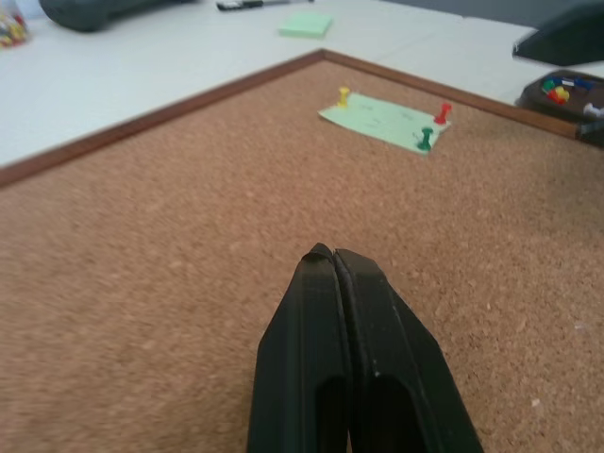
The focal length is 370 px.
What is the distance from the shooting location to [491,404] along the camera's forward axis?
4.42 inches

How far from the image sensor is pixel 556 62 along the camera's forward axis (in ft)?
0.630

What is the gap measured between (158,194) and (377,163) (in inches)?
4.64

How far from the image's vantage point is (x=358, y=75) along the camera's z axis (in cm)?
30.6

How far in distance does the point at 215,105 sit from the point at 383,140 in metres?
0.120

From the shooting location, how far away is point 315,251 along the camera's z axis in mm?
102

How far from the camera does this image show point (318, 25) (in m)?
0.433

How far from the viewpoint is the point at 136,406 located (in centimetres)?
11.0

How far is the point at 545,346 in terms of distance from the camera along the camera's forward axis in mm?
127

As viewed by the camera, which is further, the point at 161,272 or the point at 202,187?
the point at 202,187

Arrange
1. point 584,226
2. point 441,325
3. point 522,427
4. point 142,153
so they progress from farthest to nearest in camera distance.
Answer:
point 142,153, point 584,226, point 441,325, point 522,427

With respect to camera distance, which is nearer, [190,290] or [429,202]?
[190,290]

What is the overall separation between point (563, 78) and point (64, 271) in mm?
366

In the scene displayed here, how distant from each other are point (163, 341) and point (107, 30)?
1.435 feet

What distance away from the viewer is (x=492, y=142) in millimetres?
229

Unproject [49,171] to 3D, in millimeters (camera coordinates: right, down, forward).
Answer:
(-138, -31, 200)

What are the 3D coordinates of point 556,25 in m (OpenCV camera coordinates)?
(0.127, -0.102, 0.184)

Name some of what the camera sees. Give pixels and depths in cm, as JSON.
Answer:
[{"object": "tray", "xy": [559, 92], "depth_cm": 27.5}]
